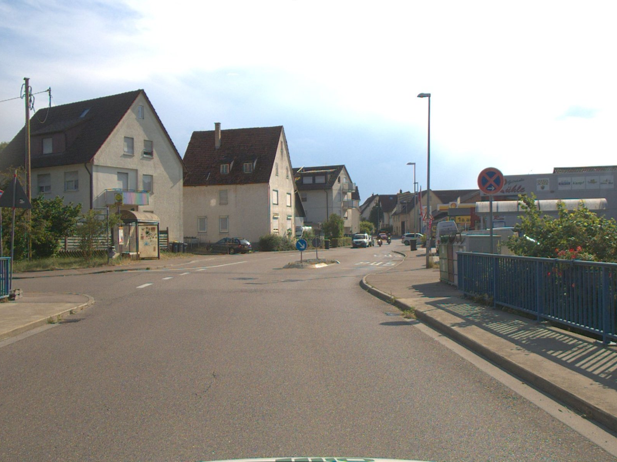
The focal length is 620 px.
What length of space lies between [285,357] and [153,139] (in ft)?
143

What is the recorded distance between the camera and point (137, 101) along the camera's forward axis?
1862 inches

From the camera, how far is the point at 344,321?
35.3 ft

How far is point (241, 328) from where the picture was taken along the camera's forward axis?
977cm

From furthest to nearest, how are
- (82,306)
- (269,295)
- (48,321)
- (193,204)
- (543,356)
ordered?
1. (193,204)
2. (269,295)
3. (82,306)
4. (48,321)
5. (543,356)

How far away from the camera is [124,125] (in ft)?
151

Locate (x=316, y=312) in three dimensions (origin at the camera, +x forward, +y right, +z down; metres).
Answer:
(11.91, 0.14, 1.48)

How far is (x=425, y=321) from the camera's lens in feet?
35.7

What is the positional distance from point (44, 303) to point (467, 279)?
9532 millimetres

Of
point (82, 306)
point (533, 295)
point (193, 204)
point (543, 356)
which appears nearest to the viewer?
point (543, 356)

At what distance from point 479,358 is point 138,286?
13580 mm

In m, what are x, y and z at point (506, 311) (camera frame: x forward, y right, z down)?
(11.11, 3.50, 1.35)

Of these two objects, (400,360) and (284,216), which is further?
(284,216)

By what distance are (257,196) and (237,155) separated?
555 centimetres

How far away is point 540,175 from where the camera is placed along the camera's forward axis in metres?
37.6

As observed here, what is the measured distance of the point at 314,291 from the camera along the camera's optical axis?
16561mm

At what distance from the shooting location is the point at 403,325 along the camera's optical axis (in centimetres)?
1037

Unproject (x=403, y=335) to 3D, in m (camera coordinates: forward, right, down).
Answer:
(9.31, 1.41, 1.49)

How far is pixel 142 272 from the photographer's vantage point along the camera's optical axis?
26.0 m

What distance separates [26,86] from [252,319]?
1050 inches

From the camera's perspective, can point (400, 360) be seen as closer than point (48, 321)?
Yes

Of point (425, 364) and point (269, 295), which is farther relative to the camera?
point (269, 295)

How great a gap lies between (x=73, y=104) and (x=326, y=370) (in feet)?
164
